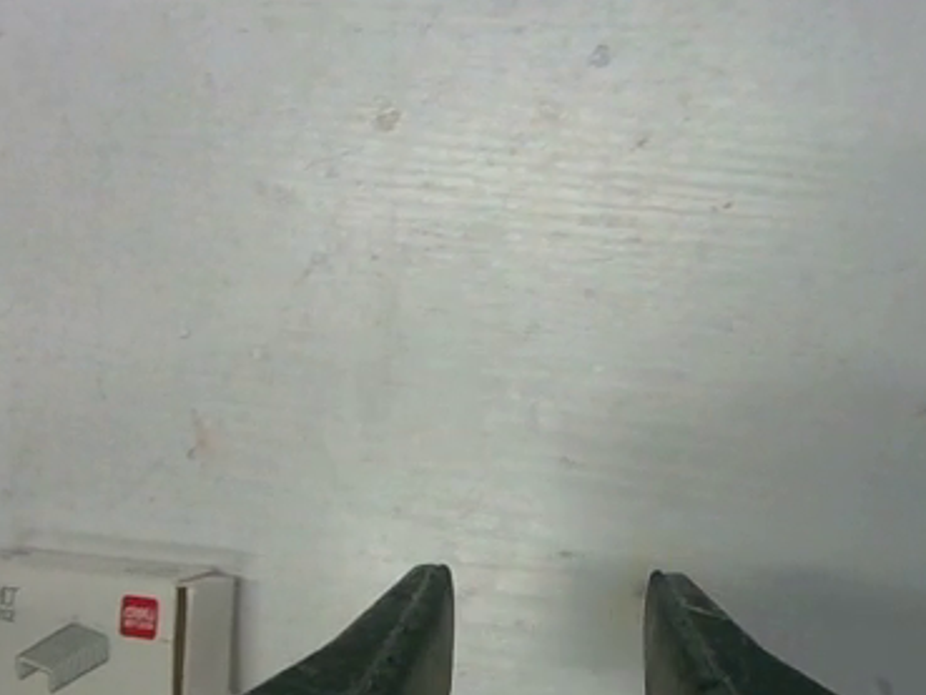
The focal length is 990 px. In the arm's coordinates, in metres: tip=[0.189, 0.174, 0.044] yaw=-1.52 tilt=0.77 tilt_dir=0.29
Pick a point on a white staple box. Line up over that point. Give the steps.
White staple box: at (74, 631)
Where the gripper would land: (603, 534)
Offset right in the picture ≈ -0.107 m
Offset up in the picture ≈ -0.023 m
Picture right, in the arm's axes = (cos(yaw), sin(yaw)) = (cos(-1.52), sin(-1.52)) = (0.051, -0.999)
Picture up, in the arm's axes = (-sin(yaw), cos(yaw)) = (0.999, 0.051)
Move = offset right · picture right + offset up · picture up = -0.107 · (0.051, -0.999) + (-0.023) · (0.999, 0.051) = (-0.028, 0.106) m
New position = tip + move = (0.189, 0.174) + (-0.028, 0.106) = (0.161, 0.280) m
Length of the move = √((-0.028)² + 0.106²) = 0.110 m
Lined up already (within 0.02 m)? 0.110 ≥ 0.02, so no
